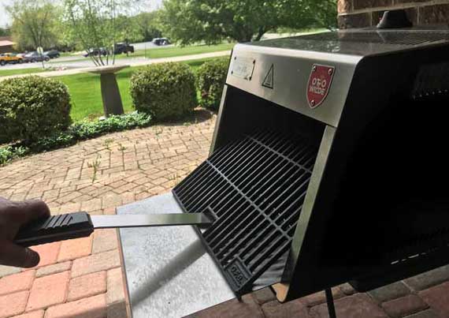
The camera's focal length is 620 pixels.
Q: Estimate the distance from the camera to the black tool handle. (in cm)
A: 93.1
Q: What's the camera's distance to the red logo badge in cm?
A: 90.3
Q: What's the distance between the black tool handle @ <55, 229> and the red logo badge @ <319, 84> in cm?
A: 44.9
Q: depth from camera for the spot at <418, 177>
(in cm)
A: 97.4
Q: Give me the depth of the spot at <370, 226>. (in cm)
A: 95.3
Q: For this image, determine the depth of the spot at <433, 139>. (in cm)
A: 96.5
